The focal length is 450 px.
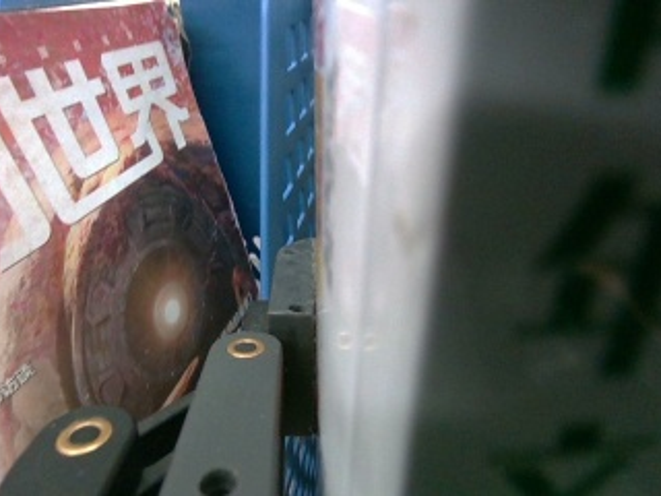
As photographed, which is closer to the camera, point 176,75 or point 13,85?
point 13,85

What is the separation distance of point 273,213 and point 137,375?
0.075 metres

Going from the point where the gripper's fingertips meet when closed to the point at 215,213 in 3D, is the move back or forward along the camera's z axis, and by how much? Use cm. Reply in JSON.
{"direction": "forward", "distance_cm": 8.7}

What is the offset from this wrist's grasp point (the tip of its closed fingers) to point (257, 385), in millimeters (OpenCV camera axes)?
(-17, 16, -40)

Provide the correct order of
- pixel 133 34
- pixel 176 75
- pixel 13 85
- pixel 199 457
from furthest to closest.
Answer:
pixel 176 75
pixel 133 34
pixel 13 85
pixel 199 457

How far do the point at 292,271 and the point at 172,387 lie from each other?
0.297 ft

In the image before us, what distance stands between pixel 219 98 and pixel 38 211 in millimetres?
120

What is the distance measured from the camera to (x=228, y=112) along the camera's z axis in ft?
0.710

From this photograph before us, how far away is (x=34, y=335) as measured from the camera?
11.2cm

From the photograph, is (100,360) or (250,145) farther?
(250,145)

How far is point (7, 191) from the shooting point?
106mm

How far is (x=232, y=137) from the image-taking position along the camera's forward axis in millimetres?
222

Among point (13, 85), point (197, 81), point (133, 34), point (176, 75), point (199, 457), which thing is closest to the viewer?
point (199, 457)

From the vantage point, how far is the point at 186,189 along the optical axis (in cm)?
17.9

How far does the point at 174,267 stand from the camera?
16.8cm

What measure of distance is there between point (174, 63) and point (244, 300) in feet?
0.366

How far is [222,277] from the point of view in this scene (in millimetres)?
202

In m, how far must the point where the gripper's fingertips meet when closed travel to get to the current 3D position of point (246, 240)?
0.134

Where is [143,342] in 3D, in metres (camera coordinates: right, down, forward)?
(-0.064, 0.032, 0.151)

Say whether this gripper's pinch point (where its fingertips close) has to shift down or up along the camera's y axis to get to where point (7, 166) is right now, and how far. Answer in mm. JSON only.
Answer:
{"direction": "up", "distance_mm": 26}

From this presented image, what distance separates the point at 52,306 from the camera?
0.385 ft

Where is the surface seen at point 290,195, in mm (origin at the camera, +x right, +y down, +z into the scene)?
(-13, -17, 144)

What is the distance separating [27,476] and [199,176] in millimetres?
147

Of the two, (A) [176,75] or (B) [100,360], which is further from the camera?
(A) [176,75]

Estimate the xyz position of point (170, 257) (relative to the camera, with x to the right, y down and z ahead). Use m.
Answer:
(-0.060, 0.004, 0.167)

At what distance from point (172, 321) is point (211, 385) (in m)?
0.103

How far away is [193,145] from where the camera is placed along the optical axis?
186mm
